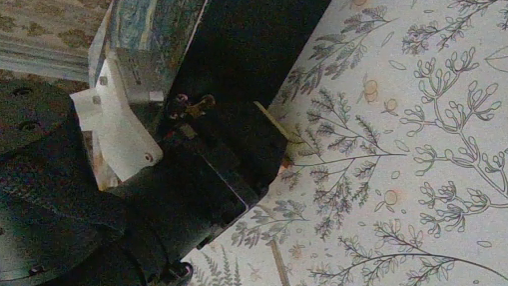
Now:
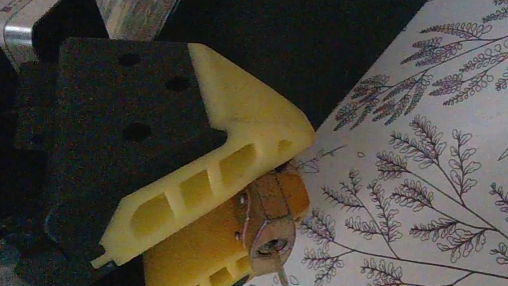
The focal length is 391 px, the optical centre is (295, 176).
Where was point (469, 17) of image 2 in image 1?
[335, 30]
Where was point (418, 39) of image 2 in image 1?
[315, 44]
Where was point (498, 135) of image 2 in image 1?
[355, 91]
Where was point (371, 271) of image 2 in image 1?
[314, 173]
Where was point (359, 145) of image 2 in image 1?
[297, 109]
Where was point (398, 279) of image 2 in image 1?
[326, 172]
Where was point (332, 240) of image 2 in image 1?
[293, 164]
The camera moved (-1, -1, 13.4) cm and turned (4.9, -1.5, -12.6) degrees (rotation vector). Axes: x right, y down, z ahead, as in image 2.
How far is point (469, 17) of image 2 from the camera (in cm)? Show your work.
In image 1: (335, 30)
Lens distortion: small
Without the rotation = (335, 30) rotated by (-4.9, 1.5, 12.6) degrees = (371, 79)
Shift in x = 371 − 469 = -98 px
Pixels from centre = 371 − 295 = 76 px
Depth = (focal length × move right − pixels from centre × move ahead) ÷ shift = (391 × (-1) − 76 × 13.4) ÷ (-98) = (-391 − 1018.4) ÷ (-98) = -1409.4 ÷ (-98) = 14.4 cm
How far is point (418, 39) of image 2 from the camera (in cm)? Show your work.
In image 1: (315, 44)
Lens distortion: small
Without the rotation = (315, 44) rotated by (-4.9, 1.5, 12.6) degrees = (349, 88)
Shift in x = 349 − 418 = -69 px
Pixels from centre = 349 − 295 = 54 px
Depth = (focal length × move right − pixels from centre × move ahead) ÷ shift = (391 × (-1) − 54 × 13.4) ÷ (-69) = (-391 − 723.6) ÷ (-69) = -1114.6 ÷ (-69) = 16.2 cm
